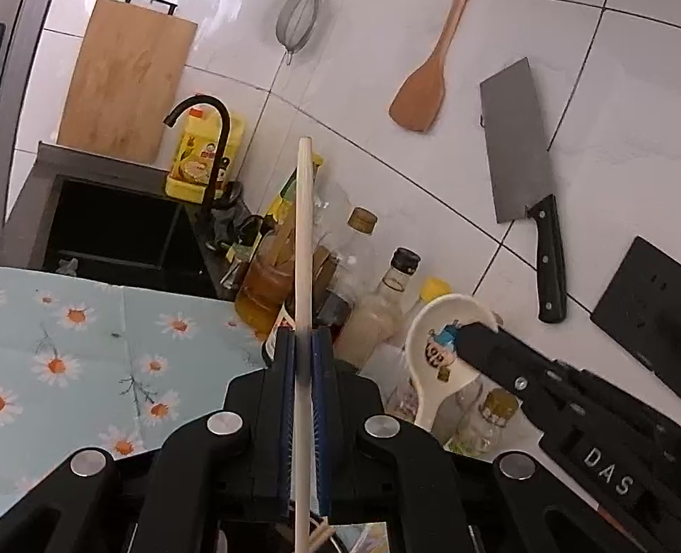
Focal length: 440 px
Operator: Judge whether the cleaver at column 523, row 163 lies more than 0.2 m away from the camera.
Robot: Yes.
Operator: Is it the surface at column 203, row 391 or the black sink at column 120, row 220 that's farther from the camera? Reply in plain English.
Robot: Farther: the black sink at column 120, row 220
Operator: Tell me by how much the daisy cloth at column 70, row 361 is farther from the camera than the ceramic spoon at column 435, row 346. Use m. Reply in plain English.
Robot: 0.251 m.
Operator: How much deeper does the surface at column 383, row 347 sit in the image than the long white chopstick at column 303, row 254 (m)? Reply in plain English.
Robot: Around 0.394 m deeper.
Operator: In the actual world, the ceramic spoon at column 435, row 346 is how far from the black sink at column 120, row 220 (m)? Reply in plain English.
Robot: Roughly 0.947 m.
